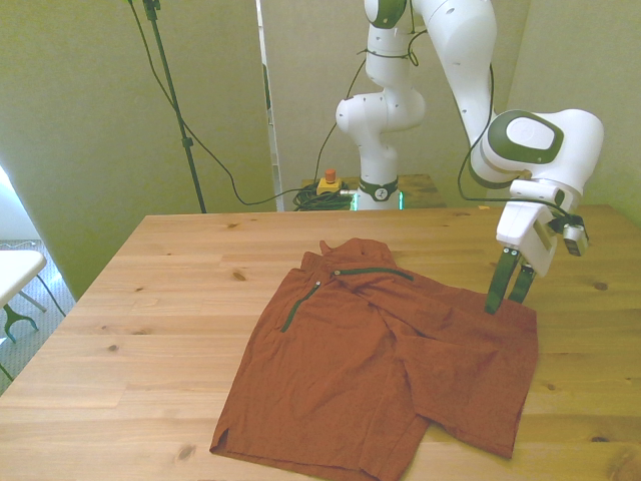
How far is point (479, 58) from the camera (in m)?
0.695
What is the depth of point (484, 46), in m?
0.678
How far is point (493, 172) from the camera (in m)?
0.680
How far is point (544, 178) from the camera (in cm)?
60.8
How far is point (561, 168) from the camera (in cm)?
60.2
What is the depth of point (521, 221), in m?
0.553
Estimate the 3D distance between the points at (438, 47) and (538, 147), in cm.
26.4
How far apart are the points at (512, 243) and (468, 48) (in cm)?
35.0
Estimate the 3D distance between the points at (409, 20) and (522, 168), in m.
0.394
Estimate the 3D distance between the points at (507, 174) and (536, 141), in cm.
8.3
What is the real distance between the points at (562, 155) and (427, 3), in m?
0.356
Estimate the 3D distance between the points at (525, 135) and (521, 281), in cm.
23.6
